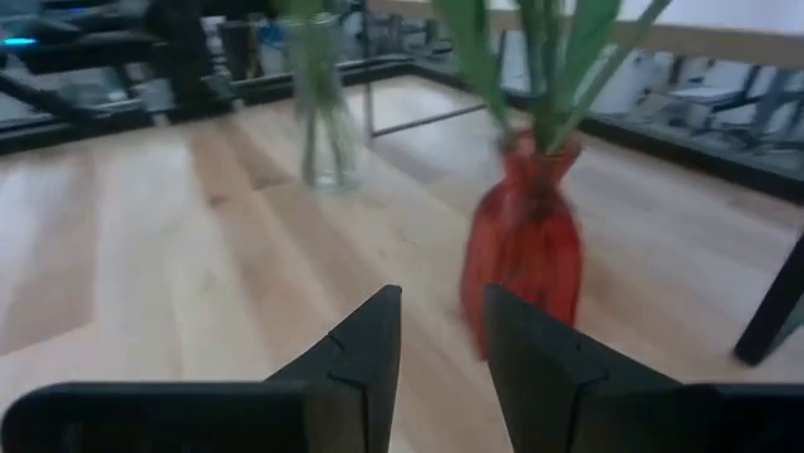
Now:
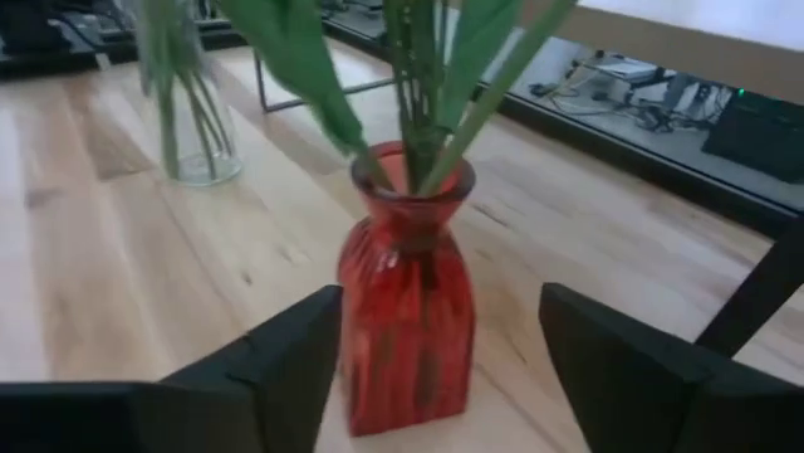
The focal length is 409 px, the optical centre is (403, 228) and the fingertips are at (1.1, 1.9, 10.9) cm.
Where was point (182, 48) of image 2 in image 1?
[325, 84]
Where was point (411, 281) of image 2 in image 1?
[535, 224]
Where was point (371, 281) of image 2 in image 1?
[502, 231]
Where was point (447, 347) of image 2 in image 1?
[560, 286]
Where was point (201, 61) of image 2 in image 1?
[337, 93]
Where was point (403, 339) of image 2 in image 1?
[526, 279]
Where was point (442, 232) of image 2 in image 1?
[559, 186]
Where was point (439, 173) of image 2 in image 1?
[563, 133]
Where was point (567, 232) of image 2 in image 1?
[651, 223]
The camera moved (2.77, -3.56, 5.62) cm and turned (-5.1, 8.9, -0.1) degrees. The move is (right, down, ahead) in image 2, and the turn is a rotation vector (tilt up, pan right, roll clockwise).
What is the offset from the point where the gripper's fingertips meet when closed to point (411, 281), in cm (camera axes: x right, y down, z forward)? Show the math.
Same point in image 1: (535, 224)
Lens distortion: small
Corrected for the turn = (535, 224) rotated by (5.1, -8.9, 0.1) degrees = (468, 188)
Parallax in y = 188 - 281 = -93 px
Pixels from centre = 188 - 228 = -40 px
Depth = (focal length · move down - pixels from centre · move ahead) / parallax = (409 · (-3.56) - (-40) · 5.62) / (-93) = (-1456.04 - (-224.8)) / (-93) = -1231.24 / (-93) = 13.2 cm
Right of the camera = (x - centre x) · depth / focal length = (411 - 403) · 13.2 / 409 = 0.3 cm
Down from the camera = (y - centre y) · depth / focal length = (281 - 228) · 13.2 / 409 = 1.7 cm
From the fingertips = (right, down, depth) - fingertips = (0.3, 1.7, 13.2) - (1.1, 1.9, 10.9) = (-0.8, -0.2, 2.3) cm
Between the fingers? no
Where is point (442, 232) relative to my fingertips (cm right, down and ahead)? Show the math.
Same point in image 1: (559, 186)
Lens distortion: small
Corrected for the turn = (559, 186) rotated by (5.1, -8.9, 0.1) degrees = (491, 152)
Parallax in y = 152 - 232 = -80 px
Pixels from centre = 152 - 228 = -76 px
Depth = (focal length · move down - pixels from centre · move ahead) / parallax = (409 · (-3.56) - (-76) · 5.62) / (-80) = (-1456.04 - (-427.12)) / (-80) = -1028.92 / (-80) = 12.9 cm
Right of the camera = (x - centre x) · depth / focal length = (442 - 403) · 12.9 / 409 = 1.2 cm
Down from the camera = (y - centre y) · depth / focal length = (232 - 228) · 12.9 / 409 = 0.1 cm
From the fingertips = (right, down, depth) - fingertips = (1.2, 0.1, 12.9) - (1.1, 1.9, 10.9) = (0.1, -1.8, 2.0) cm
Between the fingers? no
